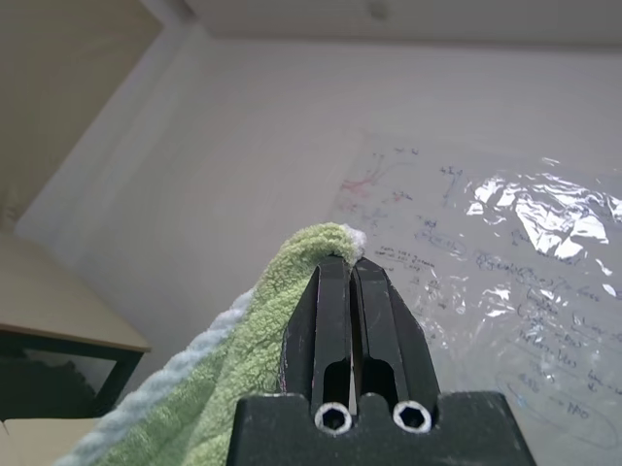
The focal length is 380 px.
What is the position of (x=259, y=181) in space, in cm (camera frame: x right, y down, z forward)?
(-19.4, -22.1, 161.1)

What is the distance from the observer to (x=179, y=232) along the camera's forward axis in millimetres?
1705

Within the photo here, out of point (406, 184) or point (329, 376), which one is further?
point (406, 184)

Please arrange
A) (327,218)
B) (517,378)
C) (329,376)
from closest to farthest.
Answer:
(329,376)
(517,378)
(327,218)

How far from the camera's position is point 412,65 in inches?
58.86

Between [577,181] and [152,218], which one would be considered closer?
[577,181]

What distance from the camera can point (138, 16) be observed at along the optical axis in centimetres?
192.7

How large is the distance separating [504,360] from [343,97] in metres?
1.140

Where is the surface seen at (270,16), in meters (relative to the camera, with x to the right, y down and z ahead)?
(-0.162, -1.026, 1.777)

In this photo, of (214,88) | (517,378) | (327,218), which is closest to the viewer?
(517,378)

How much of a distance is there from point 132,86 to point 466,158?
170.8 centimetres

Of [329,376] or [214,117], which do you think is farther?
[214,117]

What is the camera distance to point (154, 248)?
5.703ft

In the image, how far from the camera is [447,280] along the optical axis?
1133mm

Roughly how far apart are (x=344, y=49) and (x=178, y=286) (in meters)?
1.265

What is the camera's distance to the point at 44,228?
1929 mm

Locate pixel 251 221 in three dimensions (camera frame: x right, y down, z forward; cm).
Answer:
(-21.9, -4.6, 155.5)

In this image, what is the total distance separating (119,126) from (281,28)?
98.5cm

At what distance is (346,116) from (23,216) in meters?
1.662

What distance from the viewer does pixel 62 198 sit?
194.8cm

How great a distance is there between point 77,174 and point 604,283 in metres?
2.231

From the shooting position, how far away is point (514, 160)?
1.185 meters

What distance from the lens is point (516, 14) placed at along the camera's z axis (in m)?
1.238
